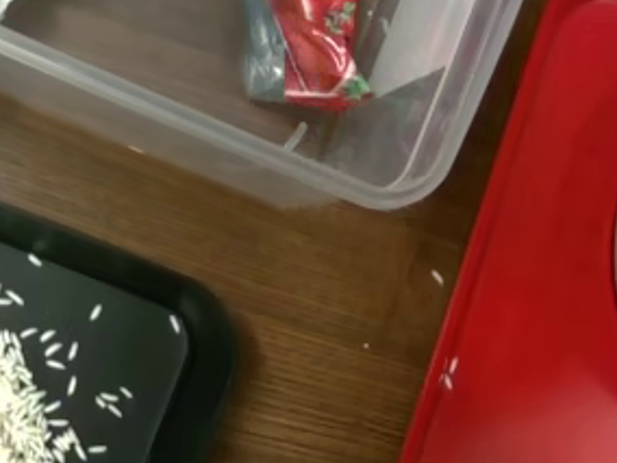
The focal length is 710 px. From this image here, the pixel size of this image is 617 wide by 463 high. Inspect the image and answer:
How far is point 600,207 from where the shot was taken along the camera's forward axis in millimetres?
320

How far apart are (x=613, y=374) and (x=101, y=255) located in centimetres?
22.6

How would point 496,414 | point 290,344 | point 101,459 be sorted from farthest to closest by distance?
point 496,414 → point 290,344 → point 101,459

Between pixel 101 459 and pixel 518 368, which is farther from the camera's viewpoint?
pixel 518 368

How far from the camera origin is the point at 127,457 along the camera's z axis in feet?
0.813

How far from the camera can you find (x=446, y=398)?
0.288 meters

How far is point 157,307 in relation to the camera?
257 millimetres

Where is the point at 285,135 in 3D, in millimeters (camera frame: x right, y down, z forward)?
(-9, -37, 280)

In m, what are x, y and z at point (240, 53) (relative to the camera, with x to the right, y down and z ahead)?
(-0.027, -0.068, 0.278)

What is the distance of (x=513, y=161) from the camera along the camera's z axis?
309 mm

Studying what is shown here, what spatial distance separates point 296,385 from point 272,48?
0.126 m

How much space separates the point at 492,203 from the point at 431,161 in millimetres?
115

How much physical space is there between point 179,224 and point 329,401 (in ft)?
0.296

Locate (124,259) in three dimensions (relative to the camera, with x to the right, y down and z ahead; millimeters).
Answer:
(-66, 10, 253)

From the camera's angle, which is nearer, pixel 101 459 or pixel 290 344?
pixel 101 459

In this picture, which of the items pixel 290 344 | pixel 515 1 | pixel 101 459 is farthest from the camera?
pixel 290 344

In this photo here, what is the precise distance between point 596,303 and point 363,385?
0.115 meters

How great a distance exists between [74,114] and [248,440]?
137 millimetres

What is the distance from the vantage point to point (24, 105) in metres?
0.253

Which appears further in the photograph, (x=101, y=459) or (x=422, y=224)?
(x=422, y=224)

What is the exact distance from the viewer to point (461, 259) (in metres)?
0.299

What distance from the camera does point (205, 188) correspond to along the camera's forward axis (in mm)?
269

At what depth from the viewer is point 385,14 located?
289 mm
